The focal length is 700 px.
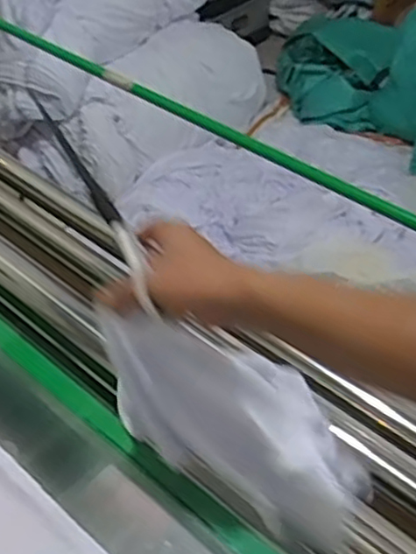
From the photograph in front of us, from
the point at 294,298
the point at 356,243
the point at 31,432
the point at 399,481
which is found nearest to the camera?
the point at 294,298

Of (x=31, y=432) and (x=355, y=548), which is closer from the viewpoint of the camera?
(x=355, y=548)

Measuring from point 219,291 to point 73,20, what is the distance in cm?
179.3

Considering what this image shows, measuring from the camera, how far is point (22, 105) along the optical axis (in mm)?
2097

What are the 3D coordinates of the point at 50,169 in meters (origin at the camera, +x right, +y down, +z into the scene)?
(-0.515, -0.351, 2.275)

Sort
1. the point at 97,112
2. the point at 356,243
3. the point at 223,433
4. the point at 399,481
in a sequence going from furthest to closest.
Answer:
the point at 97,112, the point at 356,243, the point at 399,481, the point at 223,433

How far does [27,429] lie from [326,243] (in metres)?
1.033

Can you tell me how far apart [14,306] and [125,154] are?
4.344 feet

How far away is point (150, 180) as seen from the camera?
7.231 ft

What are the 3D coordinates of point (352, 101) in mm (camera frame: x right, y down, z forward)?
(500, -609, 2475)

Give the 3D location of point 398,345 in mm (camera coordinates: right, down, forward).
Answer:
(135, 48, 496)

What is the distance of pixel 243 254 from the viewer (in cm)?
191.0

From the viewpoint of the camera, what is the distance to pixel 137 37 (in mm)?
2267

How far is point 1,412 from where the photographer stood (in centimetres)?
112.7

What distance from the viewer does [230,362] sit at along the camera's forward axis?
67.5 cm

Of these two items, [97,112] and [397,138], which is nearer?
[97,112]

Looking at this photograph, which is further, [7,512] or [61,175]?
[61,175]

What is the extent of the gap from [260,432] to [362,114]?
1.986 meters

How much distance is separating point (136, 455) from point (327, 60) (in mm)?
2169

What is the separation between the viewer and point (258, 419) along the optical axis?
0.694 metres

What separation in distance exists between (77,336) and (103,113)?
1385 millimetres

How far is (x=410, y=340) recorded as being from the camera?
492 millimetres

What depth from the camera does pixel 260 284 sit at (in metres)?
0.540
